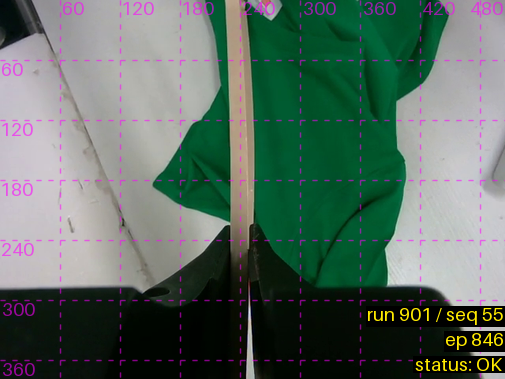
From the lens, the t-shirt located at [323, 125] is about thirty-one centimetres away.
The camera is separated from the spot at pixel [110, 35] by thirty-eight centimetres.
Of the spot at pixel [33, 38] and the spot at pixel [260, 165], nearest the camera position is the spot at pixel [260, 165].
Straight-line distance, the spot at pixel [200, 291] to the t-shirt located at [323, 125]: twenty-seven centimetres.
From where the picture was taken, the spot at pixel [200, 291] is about seven centimetres away.
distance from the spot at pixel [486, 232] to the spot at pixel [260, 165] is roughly twenty-six centimetres
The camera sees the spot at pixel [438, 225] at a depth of thirty-four centimetres.
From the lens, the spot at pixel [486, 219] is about thirty-four centimetres away.
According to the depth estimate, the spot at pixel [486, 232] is thirty-three centimetres from the camera.
